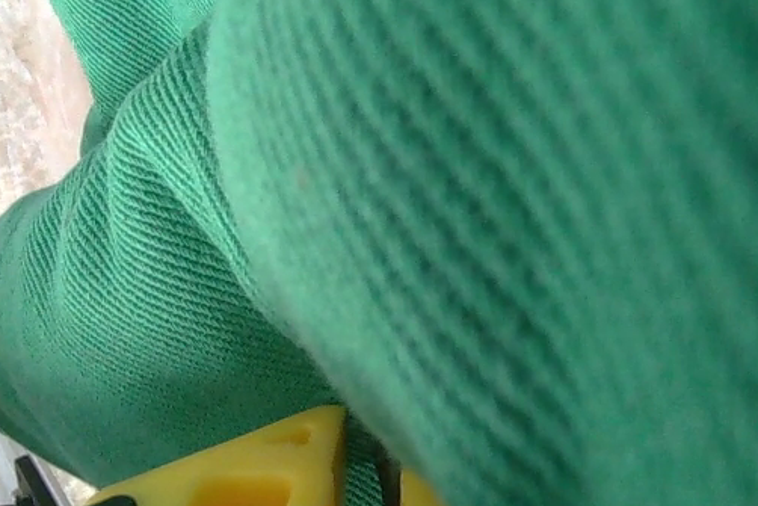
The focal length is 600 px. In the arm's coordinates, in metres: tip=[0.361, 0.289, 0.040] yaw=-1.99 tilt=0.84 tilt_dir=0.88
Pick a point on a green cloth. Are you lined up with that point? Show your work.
Green cloth: at (468, 130)
Where the gripper would land if it went straight down: (483, 368)
Offset right in the image ≈ 0.029 m (measured parallel to the ground, though from here the point appears left of the landing spot)
Offset up in the image ≈ 0.051 m
Image right, in the arm's axes = (cos(yaw), sin(yaw)) = (cos(-1.99), sin(-1.99)) = (-0.407, -0.913)
Image up, in the arm's axes = (-sin(yaw), cos(yaw)) = (0.913, -0.407)
Move = offset right × image right + offset up × image up = 0.029 × (-0.407, -0.913) + 0.051 × (0.913, -0.407) = (0.035, -0.047) m
Target = tip + move = (0.361, 0.289) + (0.035, -0.047) = (0.396, 0.242) m
Length of the move = √(0.035² + (-0.047)²) = 0.059 m
Lined up (within 0.02 m)? 0.059 ≥ 0.02, so no
